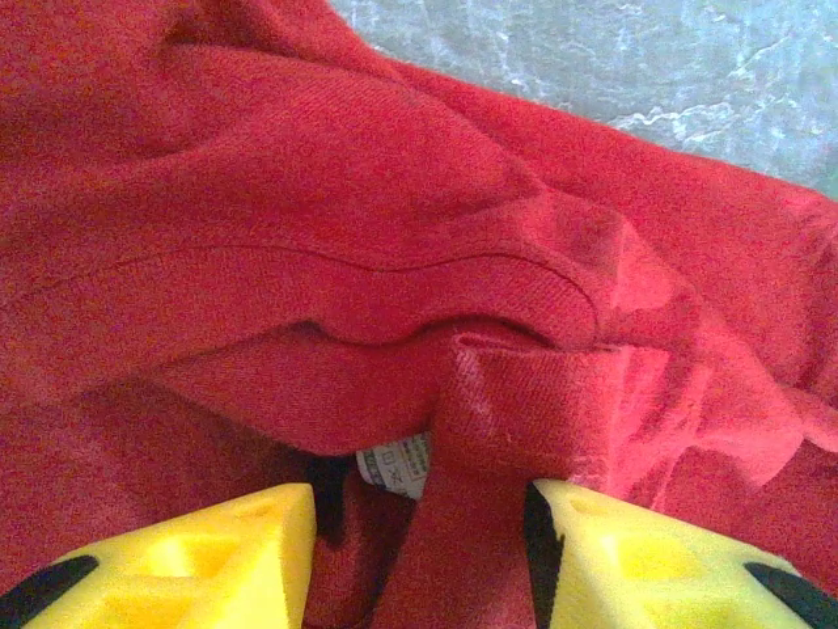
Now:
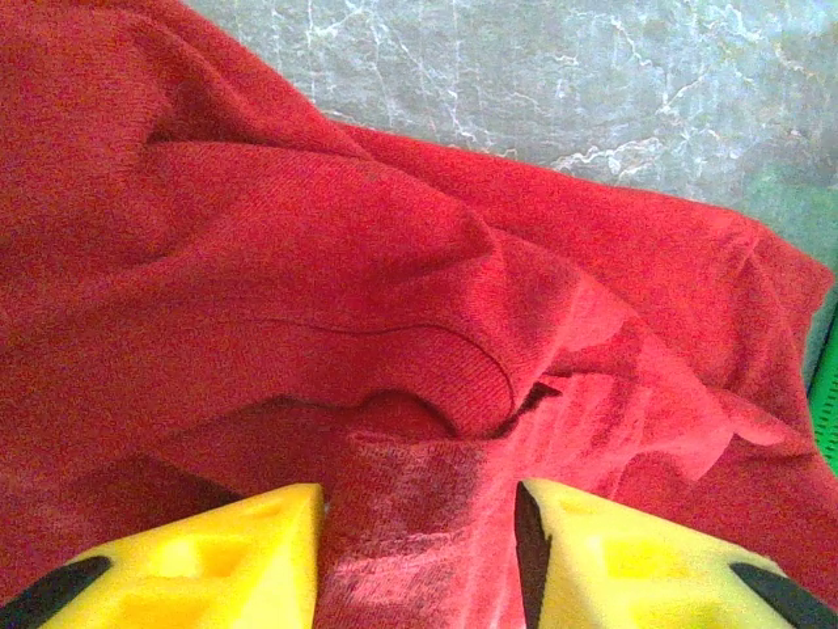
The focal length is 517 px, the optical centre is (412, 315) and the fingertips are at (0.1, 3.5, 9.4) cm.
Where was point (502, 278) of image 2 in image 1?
[548, 223]
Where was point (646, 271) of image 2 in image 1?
[710, 249]
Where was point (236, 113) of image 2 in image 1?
[266, 22]
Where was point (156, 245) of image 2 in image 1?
[174, 138]
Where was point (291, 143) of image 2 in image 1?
[326, 61]
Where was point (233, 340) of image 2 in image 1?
[254, 265]
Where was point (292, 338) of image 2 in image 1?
[319, 271]
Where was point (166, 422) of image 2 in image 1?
[183, 344]
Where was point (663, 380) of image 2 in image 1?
[724, 363]
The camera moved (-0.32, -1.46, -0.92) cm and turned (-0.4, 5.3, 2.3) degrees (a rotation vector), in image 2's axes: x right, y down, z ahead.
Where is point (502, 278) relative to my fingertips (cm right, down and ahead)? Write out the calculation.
Same point in image 1: (548, 223)
Lens distortion: small
With the camera's turn undone = (548, 223) rotated by (0.4, -5.3, -2.3) degrees = (494, 217)
Disparity in y = 217 - 278 = -61 px
Pixels from centre = 217 - 315 = -98 px
Depth = (focal length * move down - pixels from centre * move ahead) / disparity = (517 * (-1.46) - (-98) * (-0.92)) / (-61) = (-754.82 - 90.16) / (-61) = -844.98 / (-61) = 13.9 cm
Right of the camera = (x - centre x) * depth / focal length = (502 - 412) * 13.9 / 517 = 2.4 cm
Down from the camera = (y - centre y) * depth / focal length = (278 - 315) * 13.9 / 517 = -1.0 cm
Offset = (right, down, depth) - fingertips = (2.4, -1.0, 13.9) - (0.1, 3.5, 9.4) = (2.3, -4.5, 4.5) cm
If I closed now, would that point be between the fingertips? no
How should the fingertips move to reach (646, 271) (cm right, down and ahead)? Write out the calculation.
Same point in image 1: (710, 249)
Lens distortion: small
With the camera's turn undone = (710, 249) rotated by (0.4, -5.3, -2.3) degrees = (647, 238)
Disparity in y = 238 - 271 = -33 px
Pixels from centre = 238 - 315 = -77 px
Depth = (focal length * move down - pixels from centre * move ahead) / disparity = (517 * (-1.46) - (-77) * (-0.92)) / (-33) = (-754.82 - 70.84) / (-33) = -825.66 / (-33) = 25.0 cm
Right of the camera = (x - centre x) * depth / focal length = (646 - 412) * 25.0 / 517 = 11.3 cm
Down from the camera = (y - centre y) * depth / focal length = (271 - 315) * 25.0 / 517 = -2.1 cm
Offset = (right, down, depth) - fingertips = (11.3, -2.1, 25.0) - (0.1, 3.5, 9.4) = (11.2, -5.6, 15.6) cm
If I closed now, would that point be between the fingertips? no
